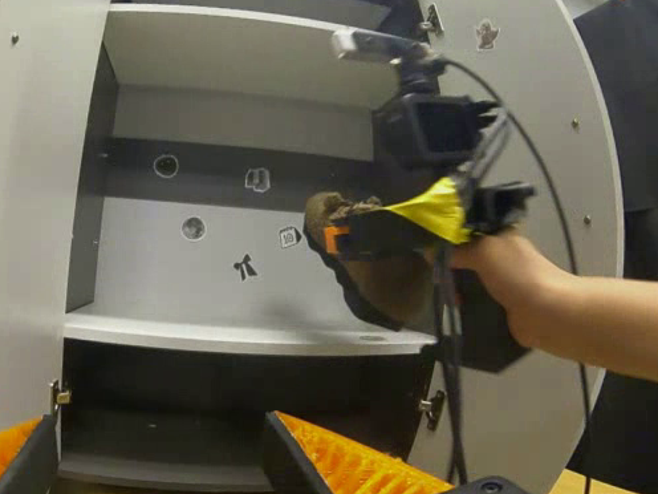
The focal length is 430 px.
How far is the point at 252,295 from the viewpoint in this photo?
2.517 feet

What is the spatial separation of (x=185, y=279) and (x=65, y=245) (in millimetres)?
348

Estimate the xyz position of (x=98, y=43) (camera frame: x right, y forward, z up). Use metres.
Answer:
(-0.262, 0.411, 0.293)

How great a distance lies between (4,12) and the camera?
167 mm

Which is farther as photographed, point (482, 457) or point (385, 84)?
point (385, 84)

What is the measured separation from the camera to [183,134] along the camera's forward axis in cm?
70.2

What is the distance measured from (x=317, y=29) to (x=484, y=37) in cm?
23.7

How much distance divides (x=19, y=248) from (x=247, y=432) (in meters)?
0.457

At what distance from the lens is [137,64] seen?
0.591 meters

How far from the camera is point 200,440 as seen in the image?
506 millimetres

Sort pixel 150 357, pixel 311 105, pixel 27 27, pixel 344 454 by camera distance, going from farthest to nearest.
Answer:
1. pixel 311 105
2. pixel 150 357
3. pixel 27 27
4. pixel 344 454

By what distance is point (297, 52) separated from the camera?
0.589 meters

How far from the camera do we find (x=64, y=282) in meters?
0.381

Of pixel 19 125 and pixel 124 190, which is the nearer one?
pixel 19 125

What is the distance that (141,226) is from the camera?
0.686 m

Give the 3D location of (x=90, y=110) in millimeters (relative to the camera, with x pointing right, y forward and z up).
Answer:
(-311, 482, 216)

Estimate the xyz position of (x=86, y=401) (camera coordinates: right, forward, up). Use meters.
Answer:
(-0.355, 0.542, -0.284)

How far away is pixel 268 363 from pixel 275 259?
8.51 inches

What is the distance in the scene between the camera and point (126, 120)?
26.00 inches

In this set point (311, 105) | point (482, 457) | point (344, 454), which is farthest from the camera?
point (311, 105)

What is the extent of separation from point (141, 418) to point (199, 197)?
1.438 feet

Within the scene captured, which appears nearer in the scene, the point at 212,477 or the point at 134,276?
the point at 212,477

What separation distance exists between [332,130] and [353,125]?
0.050m
